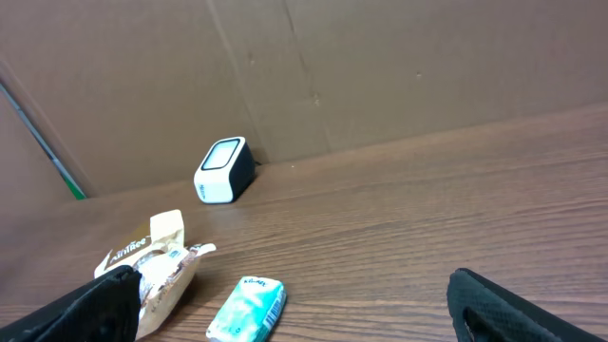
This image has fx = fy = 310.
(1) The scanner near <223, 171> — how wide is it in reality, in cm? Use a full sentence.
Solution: The real-world width of the scanner near <223, 171> is close to 14.0 centimetres.
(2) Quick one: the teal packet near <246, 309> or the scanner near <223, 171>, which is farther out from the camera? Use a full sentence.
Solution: From the camera's viewpoint, the farther of the scanner near <223, 171> and the teal packet near <246, 309> is the scanner.
